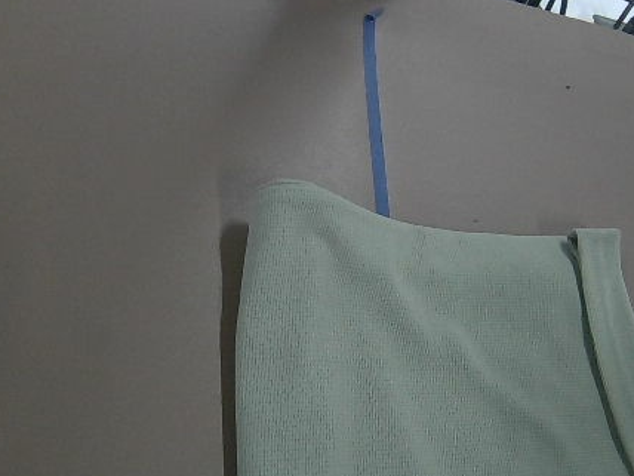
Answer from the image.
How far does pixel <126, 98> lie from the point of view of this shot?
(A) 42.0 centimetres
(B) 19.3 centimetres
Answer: (A) 42.0 centimetres
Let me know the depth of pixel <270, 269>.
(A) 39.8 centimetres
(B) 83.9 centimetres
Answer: (A) 39.8 centimetres
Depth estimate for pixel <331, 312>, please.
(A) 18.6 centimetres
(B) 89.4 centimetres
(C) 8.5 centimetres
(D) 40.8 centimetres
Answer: (D) 40.8 centimetres
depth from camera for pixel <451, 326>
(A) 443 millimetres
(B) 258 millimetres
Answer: (A) 443 millimetres
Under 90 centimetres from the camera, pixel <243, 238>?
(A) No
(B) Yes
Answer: (B) Yes
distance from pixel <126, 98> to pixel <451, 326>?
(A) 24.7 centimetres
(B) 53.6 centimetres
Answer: (A) 24.7 centimetres
